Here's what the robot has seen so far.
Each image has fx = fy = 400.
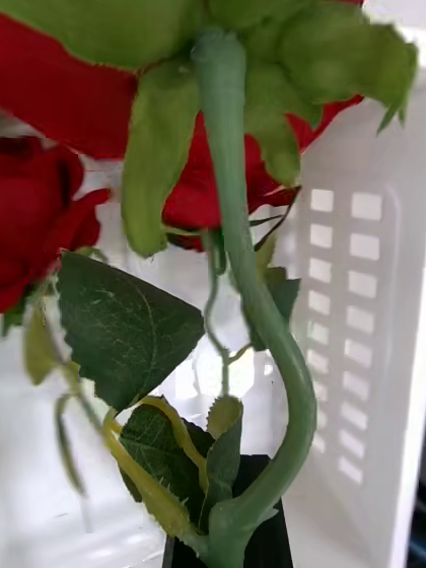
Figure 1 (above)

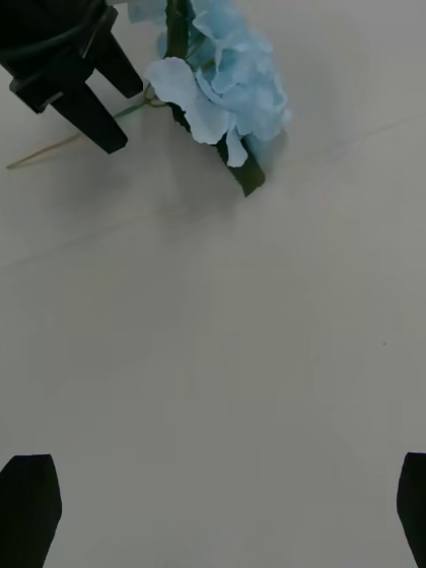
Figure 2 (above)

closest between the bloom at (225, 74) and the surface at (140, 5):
bloom at (225, 74)
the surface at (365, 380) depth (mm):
281
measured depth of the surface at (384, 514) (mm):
262
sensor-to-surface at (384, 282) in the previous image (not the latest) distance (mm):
241
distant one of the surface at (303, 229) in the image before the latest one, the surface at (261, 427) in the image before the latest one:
surface at (261, 427) in the image before the latest one
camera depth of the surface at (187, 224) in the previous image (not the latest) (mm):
215
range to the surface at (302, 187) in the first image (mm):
284
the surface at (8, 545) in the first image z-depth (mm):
277
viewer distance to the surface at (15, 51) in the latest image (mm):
247
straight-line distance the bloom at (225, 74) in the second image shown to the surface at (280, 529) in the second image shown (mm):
315
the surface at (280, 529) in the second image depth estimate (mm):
278
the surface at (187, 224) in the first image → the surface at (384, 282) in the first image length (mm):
125
